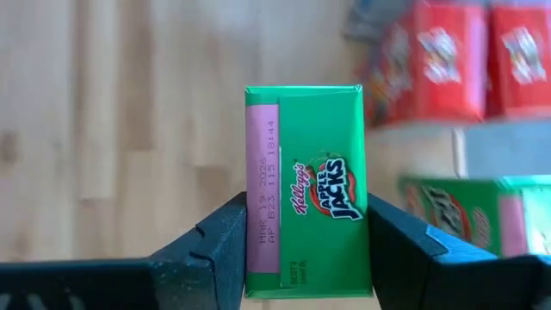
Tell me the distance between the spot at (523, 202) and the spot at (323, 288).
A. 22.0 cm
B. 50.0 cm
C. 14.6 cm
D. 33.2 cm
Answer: C.
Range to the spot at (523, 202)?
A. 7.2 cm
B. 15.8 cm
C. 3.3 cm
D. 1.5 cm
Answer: B.
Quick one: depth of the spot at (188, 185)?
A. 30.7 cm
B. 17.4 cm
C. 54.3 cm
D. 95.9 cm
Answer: A.
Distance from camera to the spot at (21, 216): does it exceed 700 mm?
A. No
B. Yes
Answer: A.
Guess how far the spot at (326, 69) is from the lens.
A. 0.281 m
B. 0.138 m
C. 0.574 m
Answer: A.
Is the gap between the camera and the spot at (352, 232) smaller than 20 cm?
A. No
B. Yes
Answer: B.
